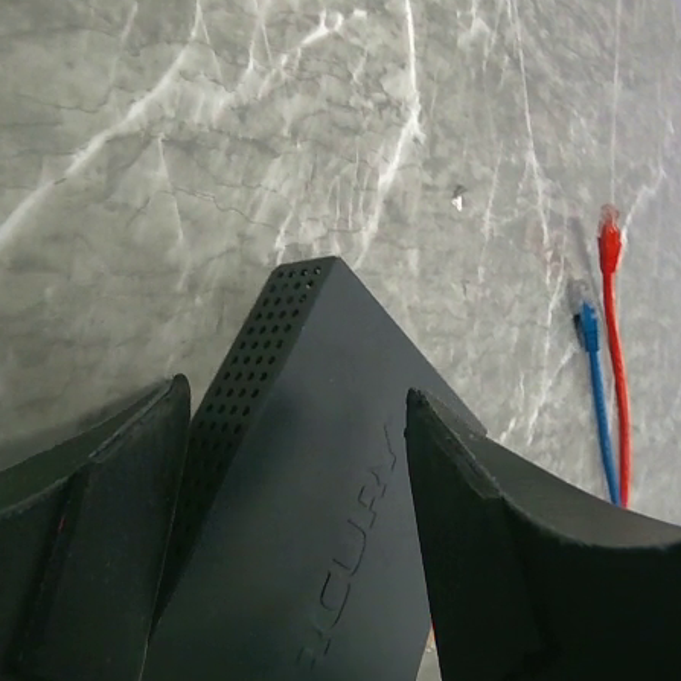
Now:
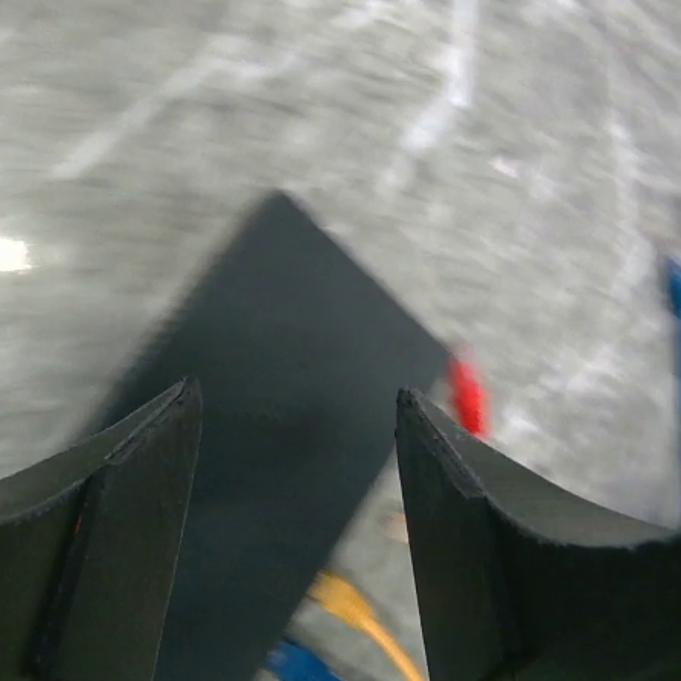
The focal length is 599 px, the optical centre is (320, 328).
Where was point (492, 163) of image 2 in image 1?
[453, 201]
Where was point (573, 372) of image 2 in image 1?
[526, 409]
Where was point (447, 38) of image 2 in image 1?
[401, 62]
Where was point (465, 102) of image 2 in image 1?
[422, 134]
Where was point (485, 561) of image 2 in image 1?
on the gripper
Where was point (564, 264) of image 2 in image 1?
[511, 299]
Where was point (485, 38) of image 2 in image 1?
[429, 63]
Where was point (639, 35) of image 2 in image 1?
[536, 66]
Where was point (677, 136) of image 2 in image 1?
[569, 163]
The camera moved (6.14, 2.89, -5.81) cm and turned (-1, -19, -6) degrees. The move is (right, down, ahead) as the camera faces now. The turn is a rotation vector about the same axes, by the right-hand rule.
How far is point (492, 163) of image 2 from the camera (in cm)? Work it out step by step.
Match in image 1: (453, 201)
Lens distortion: small
Corrected for the turn = (453, 201) rotated by (1, 19, 6) degrees = (704, 198)
Shift in x = 704 - 492 = 212 px
Pixels from centre = 704 - 320 = 384 px
Depth = (focal length * move right - pixels from centre * move ahead) / shift = (599 * 6.14 - 384 * (-5.81)) / 212 = (3677.86 - (-2231.04)) / 212 = 5908.9 / 212 = 27.9 cm
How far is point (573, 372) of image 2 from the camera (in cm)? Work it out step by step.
Match in image 1: (526, 409)
Lens distortion: small
Corrected for the turn = (526, 409) rotated by (1, 19, 6) degrees = (774, 450)
Shift in x = 774 - 573 = 201 px
Pixels from centre = 774 - 320 = 454 px
Depth = (focal length * move right - pixels from centre * move ahead) / shift = (599 * 6.14 - 454 * (-5.81)) / 201 = (3677.86 - (-2637.74)) / 201 = 6315.6 / 201 = 31.4 cm
